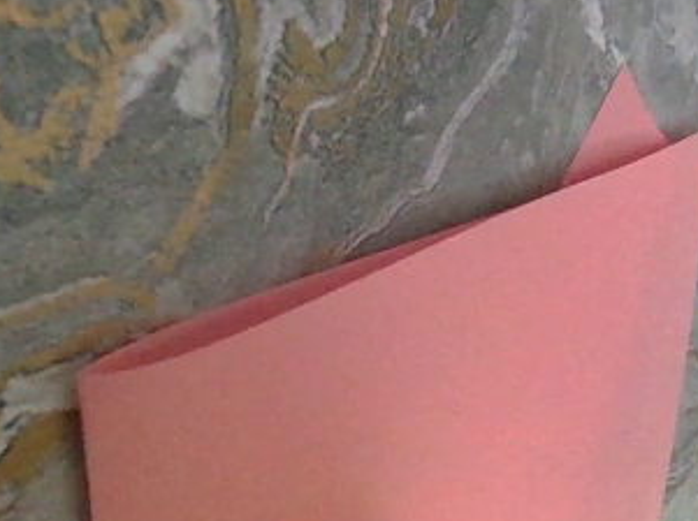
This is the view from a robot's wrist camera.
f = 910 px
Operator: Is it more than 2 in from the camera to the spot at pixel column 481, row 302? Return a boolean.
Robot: True
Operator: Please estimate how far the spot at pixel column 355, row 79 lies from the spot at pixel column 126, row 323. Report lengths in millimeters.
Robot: 26 mm
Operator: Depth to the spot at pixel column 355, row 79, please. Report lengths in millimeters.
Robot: 72 mm
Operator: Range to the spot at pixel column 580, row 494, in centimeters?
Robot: 12.4 cm
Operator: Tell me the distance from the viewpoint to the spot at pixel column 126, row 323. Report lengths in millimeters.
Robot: 62 mm
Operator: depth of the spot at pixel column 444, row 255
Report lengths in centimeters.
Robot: 8.5 cm
